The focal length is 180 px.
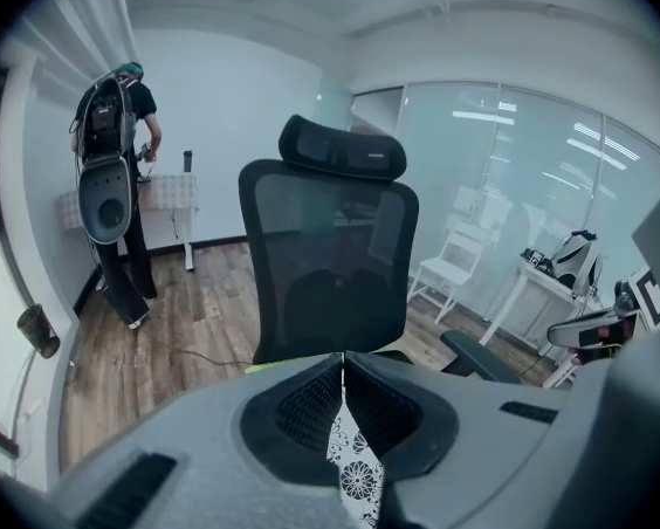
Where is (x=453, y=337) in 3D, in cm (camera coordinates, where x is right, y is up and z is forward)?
(32.4, -19.4, 38.8)

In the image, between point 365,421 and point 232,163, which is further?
point 232,163

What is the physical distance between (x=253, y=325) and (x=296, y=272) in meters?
0.87

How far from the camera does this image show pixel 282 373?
0.262 ft

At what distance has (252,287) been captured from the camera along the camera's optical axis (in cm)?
141.8

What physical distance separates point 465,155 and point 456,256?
1.03 metres

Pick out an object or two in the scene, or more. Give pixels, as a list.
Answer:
- cushion (355, 464)

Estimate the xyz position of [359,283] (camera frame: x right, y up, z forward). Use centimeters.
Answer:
(8.1, -5.3, 47.7)

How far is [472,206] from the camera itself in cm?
138.2

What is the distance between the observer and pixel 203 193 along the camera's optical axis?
1576 millimetres

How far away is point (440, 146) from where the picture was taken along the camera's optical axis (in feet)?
4.81

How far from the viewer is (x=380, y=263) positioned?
1.612 feet

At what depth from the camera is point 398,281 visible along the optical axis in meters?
0.52

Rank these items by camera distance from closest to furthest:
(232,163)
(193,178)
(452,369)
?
1. (452,369)
2. (193,178)
3. (232,163)

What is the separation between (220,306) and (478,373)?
56.68 inches

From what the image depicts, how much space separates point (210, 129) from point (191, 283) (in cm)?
149.5

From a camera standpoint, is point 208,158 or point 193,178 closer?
point 193,178

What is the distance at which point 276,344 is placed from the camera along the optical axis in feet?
1.35
